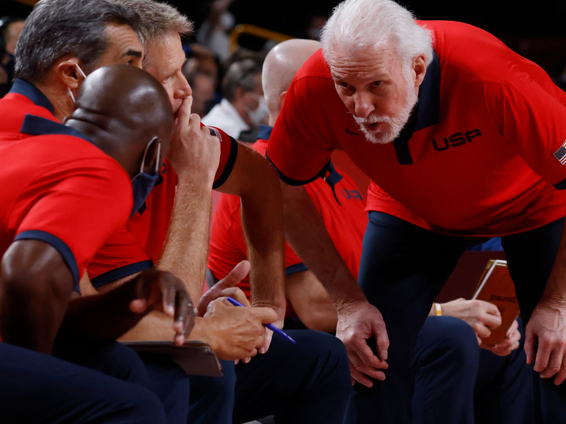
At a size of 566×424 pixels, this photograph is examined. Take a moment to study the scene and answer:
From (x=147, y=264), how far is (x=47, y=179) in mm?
1421

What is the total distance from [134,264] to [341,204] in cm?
168

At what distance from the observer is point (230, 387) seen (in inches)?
134

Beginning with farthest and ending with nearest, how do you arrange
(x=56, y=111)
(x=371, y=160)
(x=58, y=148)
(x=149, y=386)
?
(x=371, y=160) → (x=56, y=111) → (x=149, y=386) → (x=58, y=148)

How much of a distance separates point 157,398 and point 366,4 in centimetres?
174

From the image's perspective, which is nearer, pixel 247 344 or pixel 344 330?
pixel 247 344

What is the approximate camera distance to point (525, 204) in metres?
4.23

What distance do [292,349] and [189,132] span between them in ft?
2.02

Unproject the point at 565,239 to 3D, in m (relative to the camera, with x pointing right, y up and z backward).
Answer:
(0.71, -0.07, -3.78)

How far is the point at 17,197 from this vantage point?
7.49ft

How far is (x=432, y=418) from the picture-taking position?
5.00 metres

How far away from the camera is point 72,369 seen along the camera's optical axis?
88.7 inches

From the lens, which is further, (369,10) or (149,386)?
(369,10)

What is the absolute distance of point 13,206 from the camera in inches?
90.0

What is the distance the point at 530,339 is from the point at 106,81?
65.6 inches

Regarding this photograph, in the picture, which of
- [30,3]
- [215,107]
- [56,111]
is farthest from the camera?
[30,3]

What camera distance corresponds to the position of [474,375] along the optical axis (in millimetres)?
5149

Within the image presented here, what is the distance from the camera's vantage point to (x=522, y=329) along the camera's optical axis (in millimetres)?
6086

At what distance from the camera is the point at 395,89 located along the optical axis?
3.78m

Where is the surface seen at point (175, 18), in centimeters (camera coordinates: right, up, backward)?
(-30, 55, -424)

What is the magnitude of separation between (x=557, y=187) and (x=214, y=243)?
1.60 meters

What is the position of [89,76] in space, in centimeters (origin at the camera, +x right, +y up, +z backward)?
(-36, 25, -281)

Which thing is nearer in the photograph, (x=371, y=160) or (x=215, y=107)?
(x=371, y=160)
